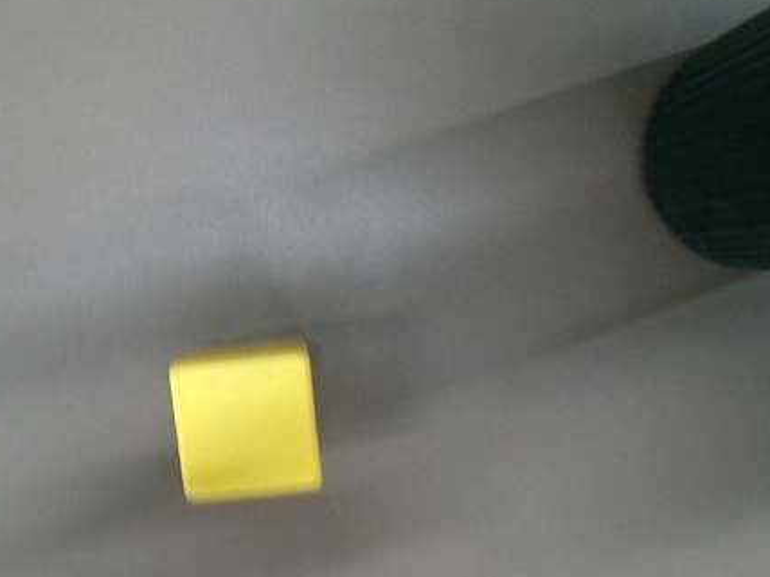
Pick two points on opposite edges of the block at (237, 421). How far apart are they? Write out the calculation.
Real span ≈ 5.0 cm
Endpoints: (175, 429), (317, 413)
Span in the image = sqrt((317 - 175)^2 + (429 - 413)^2) = 143 px
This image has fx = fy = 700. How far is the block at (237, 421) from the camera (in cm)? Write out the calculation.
Depth = focal length * real span / span in the image = 700 * 5.0 / 143 = 24.5 cm
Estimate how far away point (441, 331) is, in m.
0.290
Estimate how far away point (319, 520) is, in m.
0.299
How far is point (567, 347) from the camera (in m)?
0.291
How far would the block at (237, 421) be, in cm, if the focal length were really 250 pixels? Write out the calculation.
Depth = focal length * real span / span in the image = 250 * 5.0 / 143 = 8.7 cm
